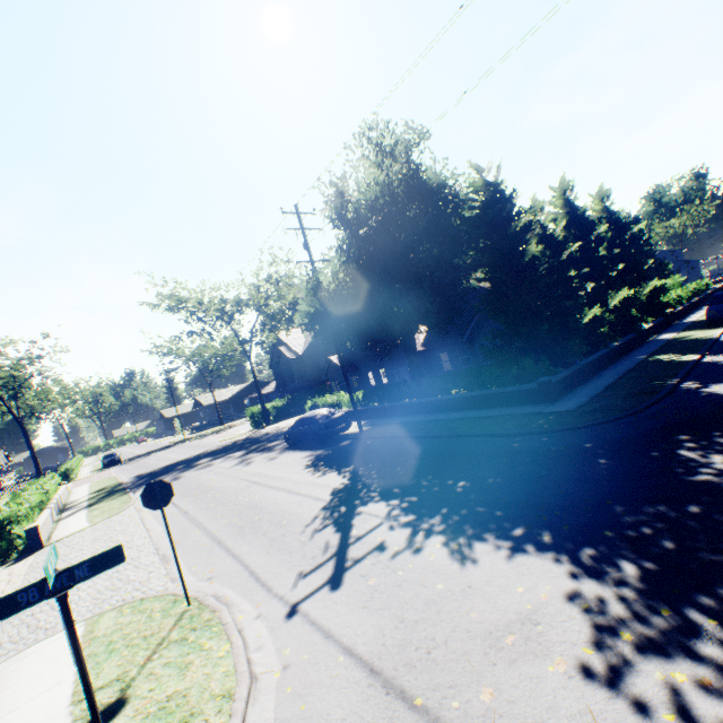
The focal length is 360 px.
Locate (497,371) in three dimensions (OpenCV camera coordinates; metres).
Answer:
(5.81, 0.41, 15.43)

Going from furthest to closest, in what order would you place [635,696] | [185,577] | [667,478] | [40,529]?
1. [40,529]
2. [185,577]
3. [667,478]
4. [635,696]

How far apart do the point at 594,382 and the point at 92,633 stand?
55.5 ft

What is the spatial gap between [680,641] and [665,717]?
878 mm

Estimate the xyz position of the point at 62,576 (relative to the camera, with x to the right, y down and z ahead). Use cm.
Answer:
(-265, 191, 321)

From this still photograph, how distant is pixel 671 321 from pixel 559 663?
2997 centimetres

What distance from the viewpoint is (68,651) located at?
20.3 feet

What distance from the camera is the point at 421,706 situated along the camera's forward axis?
3.54m

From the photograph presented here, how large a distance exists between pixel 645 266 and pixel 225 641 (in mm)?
31128

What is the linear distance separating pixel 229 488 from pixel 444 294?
13.6 m

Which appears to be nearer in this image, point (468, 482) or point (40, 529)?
point (468, 482)

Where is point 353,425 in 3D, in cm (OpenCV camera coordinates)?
(-51, 382, 2161)

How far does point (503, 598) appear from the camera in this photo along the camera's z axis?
15.2 feet

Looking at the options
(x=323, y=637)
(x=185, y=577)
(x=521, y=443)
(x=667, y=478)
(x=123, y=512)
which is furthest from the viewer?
(x=123, y=512)

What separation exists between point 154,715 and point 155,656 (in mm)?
1254

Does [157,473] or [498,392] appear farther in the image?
[157,473]

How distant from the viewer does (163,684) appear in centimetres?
475

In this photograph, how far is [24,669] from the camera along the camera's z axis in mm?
6039

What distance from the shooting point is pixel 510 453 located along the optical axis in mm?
9695

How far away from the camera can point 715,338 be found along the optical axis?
16250 mm

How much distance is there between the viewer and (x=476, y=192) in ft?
55.6

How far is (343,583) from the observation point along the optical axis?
597 cm

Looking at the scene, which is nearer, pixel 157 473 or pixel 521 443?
pixel 521 443
